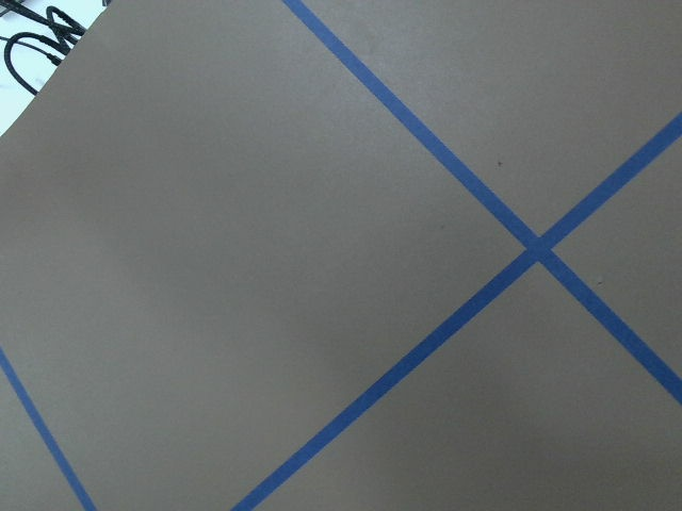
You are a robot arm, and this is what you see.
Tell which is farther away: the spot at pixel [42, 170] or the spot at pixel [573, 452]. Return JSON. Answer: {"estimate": "spot at pixel [42, 170]"}
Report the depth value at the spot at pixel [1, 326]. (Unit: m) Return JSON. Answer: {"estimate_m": 0.448}
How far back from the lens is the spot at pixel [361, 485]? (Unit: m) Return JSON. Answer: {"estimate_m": 0.334}
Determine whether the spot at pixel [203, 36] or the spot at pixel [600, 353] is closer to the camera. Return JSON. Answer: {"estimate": "spot at pixel [600, 353]"}
